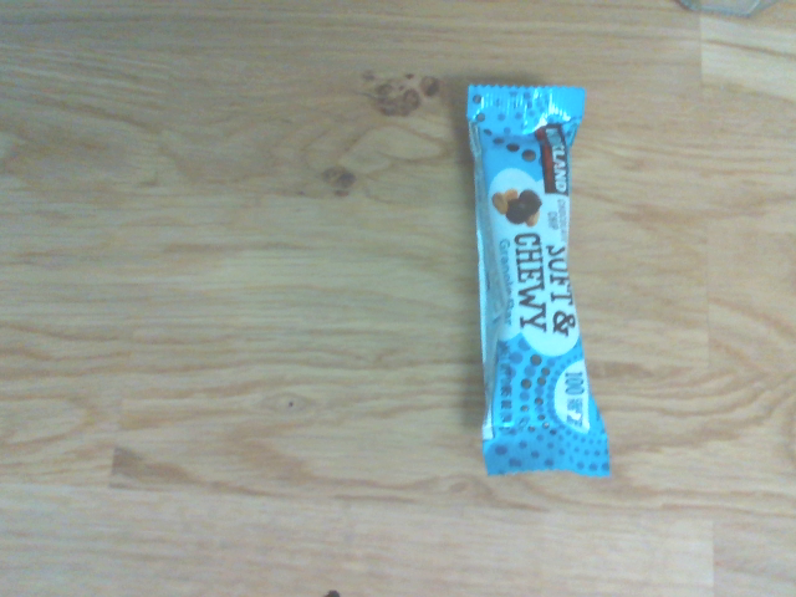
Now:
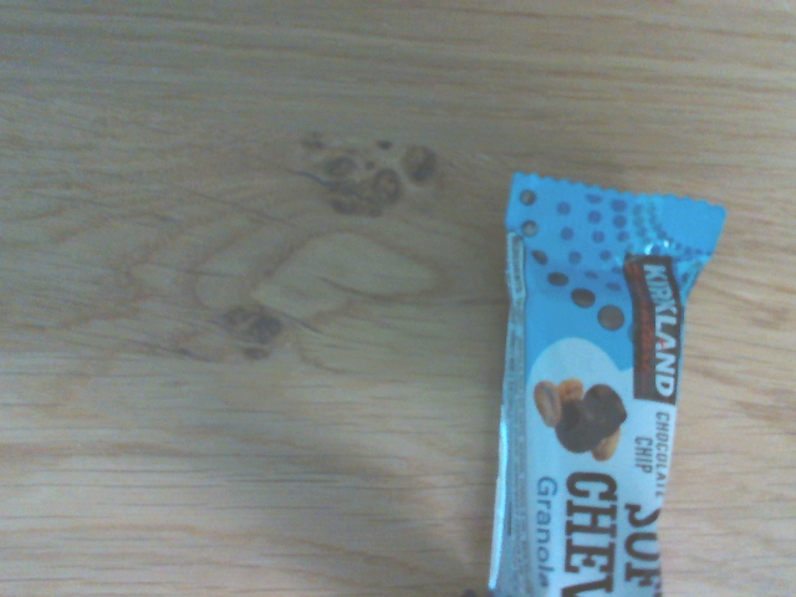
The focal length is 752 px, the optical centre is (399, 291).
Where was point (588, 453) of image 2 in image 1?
[524, 223]
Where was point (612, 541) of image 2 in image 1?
[541, 265]
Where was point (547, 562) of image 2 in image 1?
[509, 280]
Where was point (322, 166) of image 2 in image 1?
[373, 89]
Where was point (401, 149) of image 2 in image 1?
[418, 78]
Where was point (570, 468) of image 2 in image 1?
[515, 232]
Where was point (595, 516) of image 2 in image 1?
[530, 254]
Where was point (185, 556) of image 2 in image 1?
[309, 300]
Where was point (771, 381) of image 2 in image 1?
[635, 201]
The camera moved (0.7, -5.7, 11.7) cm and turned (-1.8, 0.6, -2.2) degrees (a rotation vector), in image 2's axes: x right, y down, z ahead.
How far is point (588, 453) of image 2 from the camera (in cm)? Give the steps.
In image 1: (524, 223)
Lens distortion: small
Corrected for the turn = (524, 223) rotated by (1.8, -0.6, 2.2) degrees = (519, 204)
Parallax in y = 204 - 453 = -249 px
Pixels from centre = 204 - 291 = -87 px
Depth = (focal length × move down - pixels from centre × move ahead) / parallax = (752 × (-5.7) - (-87) × 11.7) / (-249) = (-4286.4 - (-1017.9)) / (-249) = -3268.5 / (-249) = 13.1 cm
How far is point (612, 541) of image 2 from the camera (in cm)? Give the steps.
In image 1: (541, 265)
Lens distortion: small
Corrected for the turn = (541, 265) rotated by (1.8, -0.6, 2.2) degrees = (534, 247)
Parallax in y = 247 - 541 = -294 px
Pixels from centre = 247 - 291 = -44 px
Depth = (focal length × move down - pixels from centre × move ahead) / parallax = (752 × (-5.7) - (-44) × 11.7) / (-294) = (-4286.4 - (-514.8)) / (-294) = -3771.6 / (-294) = 12.8 cm
